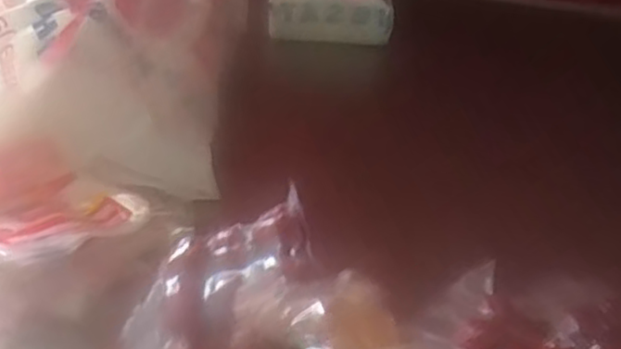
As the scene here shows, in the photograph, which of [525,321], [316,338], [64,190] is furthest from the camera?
[64,190]

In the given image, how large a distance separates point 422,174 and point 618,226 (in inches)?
12.22

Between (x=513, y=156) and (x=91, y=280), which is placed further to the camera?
(x=513, y=156)

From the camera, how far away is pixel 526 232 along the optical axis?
0.918 meters

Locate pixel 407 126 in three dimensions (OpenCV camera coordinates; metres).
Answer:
(0.142, -0.071, 1.038)

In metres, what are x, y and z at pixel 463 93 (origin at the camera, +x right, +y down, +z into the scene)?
(0.207, -0.110, 0.956)

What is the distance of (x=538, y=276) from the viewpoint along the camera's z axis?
92.7cm

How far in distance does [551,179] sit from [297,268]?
533 mm

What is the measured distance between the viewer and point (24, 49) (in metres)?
0.691

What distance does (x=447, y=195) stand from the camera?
1.010m

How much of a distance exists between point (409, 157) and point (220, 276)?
0.643 metres

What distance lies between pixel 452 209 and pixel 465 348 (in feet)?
1.562

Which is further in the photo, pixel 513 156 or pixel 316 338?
pixel 513 156

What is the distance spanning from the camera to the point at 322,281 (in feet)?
1.333

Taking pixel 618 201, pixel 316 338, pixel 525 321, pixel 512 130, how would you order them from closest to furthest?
pixel 316 338, pixel 525 321, pixel 618 201, pixel 512 130

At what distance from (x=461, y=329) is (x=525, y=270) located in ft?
1.357

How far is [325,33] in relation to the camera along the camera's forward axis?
992mm

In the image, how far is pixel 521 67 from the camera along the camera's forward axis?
861 mm

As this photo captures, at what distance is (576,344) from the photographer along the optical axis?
499 millimetres

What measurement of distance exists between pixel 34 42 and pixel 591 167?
60.3cm

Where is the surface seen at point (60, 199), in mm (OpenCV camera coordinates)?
(-242, 24, 694)

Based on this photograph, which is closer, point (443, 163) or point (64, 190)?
point (64, 190)

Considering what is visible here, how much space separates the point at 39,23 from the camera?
0.698 m
